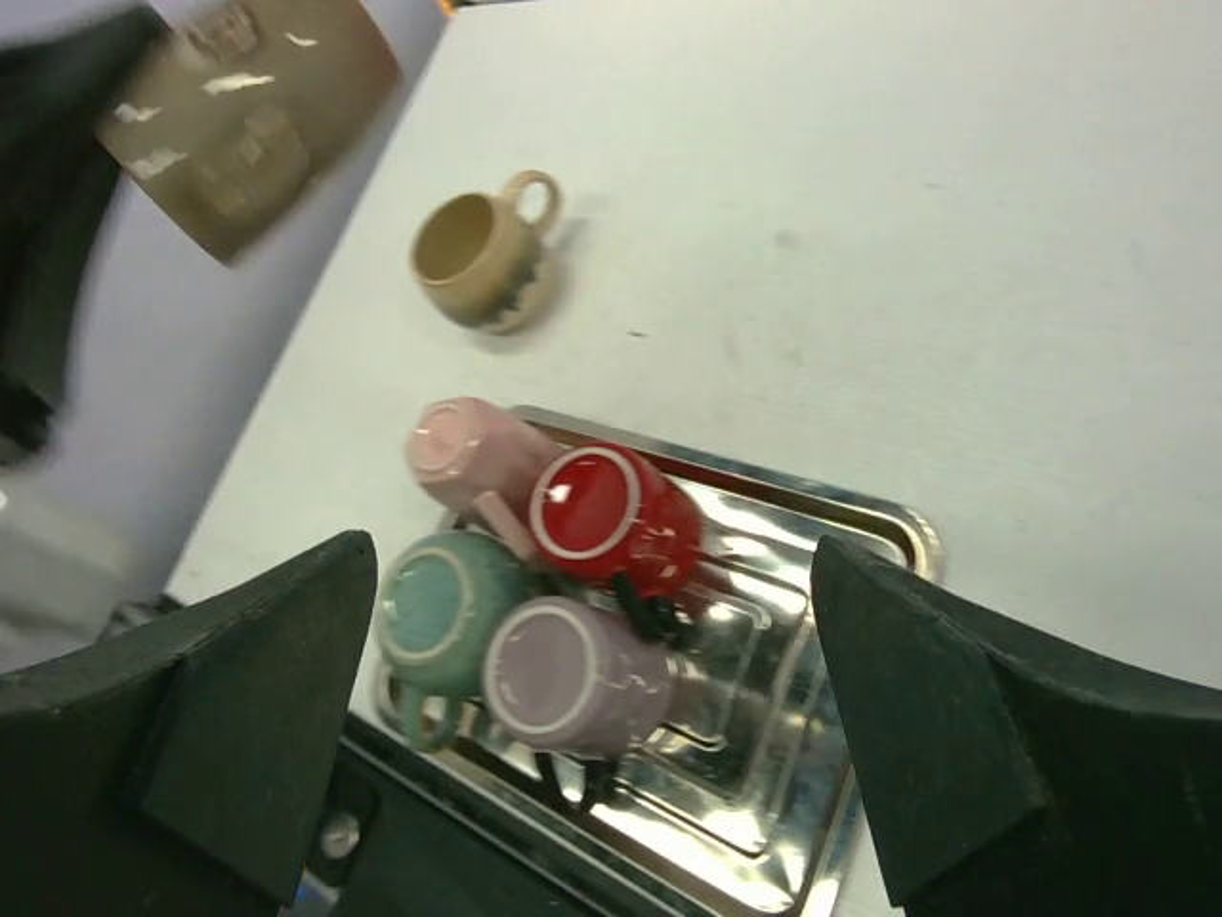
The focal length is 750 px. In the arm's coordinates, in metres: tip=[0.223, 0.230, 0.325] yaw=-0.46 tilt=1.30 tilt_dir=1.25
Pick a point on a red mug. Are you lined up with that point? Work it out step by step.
Red mug: pixel (608, 516)
Going straight down, the gripper lands at: (856, 694)
Offset right in the image: about -0.113 m
Offset up in the image: about 0.095 m
Image right, in the arm's axes = (cos(yaw), sin(yaw)) = (cos(-0.46), sin(-0.46)) = (0.896, -0.444)
Image up, in the arm's axes = (-sin(yaw), cos(yaw)) = (0.444, 0.896)
Move = offset right * image right + offset up * image up = -0.113 * (0.896, -0.444) + 0.095 * (0.444, 0.896) = (-0.059, 0.135) m
Target = tip + move = (0.223, 0.230) + (-0.059, 0.135) = (0.164, 0.365) m
Length of the move = sqrt((-0.059)^2 + 0.135^2) = 0.147 m
Lined up (within 0.02 m)? 0.147 >= 0.02, so no
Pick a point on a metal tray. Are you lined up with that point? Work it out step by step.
Metal tray: pixel (728, 820)
Going straight down, the gripper lands at: (856, 694)
Offset right in the image: about -0.078 m
Offset up in the image: about -0.066 m
Image right, in the arm's axes = (cos(yaw), sin(yaw)) = (cos(-0.46), sin(-0.46)) = (0.896, -0.444)
Image up, in the arm's axes = (-sin(yaw), cos(yaw)) = (0.444, 0.896)
Move = offset right * image right + offset up * image up = -0.078 * (0.896, -0.444) + (-0.066) * (0.444, 0.896) = (-0.099, -0.025) m
Target = tip + move = (0.223, 0.230) + (-0.099, -0.025) = (0.124, 0.205) m
Length of the move = sqrt((-0.099)^2 + (-0.025)^2) = 0.102 m
Lined up (within 0.02 m)? 0.102 >= 0.02, so no
